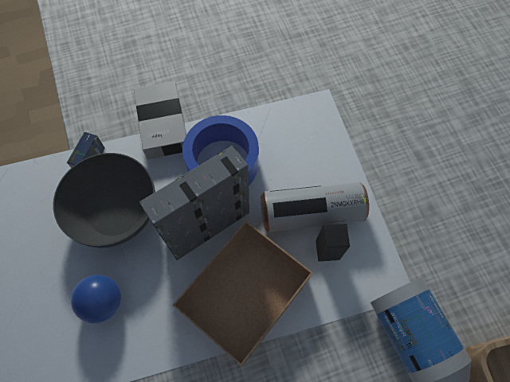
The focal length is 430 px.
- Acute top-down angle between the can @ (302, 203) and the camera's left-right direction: 7 deg
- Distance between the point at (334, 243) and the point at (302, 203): 3 inches
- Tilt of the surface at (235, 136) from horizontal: 90 deg
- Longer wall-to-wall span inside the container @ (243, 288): 5 inches
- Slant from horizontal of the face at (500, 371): 0 deg
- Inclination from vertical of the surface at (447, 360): 88 deg
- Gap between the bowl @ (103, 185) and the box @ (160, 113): 1 inch
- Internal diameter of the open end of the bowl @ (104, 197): 5 inches
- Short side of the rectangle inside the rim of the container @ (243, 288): 4 inches
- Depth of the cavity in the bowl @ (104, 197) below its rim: 2 inches
